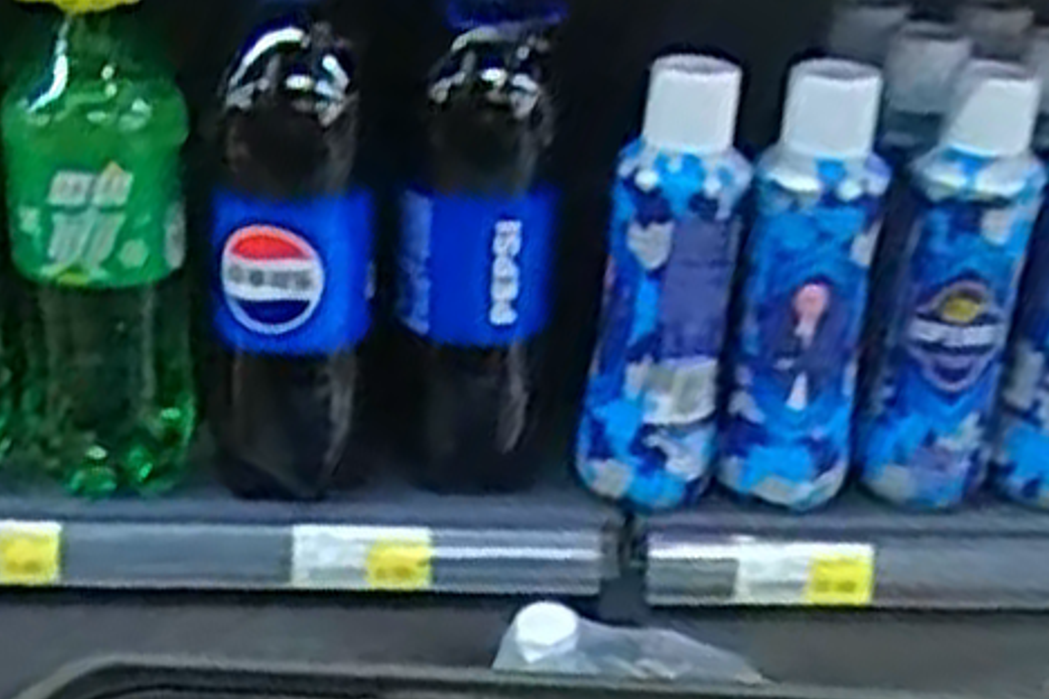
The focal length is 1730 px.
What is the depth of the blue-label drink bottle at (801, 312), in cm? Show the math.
Edges: (840, 60), (775, 509)
Real size ≈ 27.9 cm
Size in pixels = sqrt((840 - 775)^2 + (509 - 60)^2) = 454 px
Distance from the camera = focal length * real size / size in pixels = 1730 * 27.9 / 454 = 106.3 cm
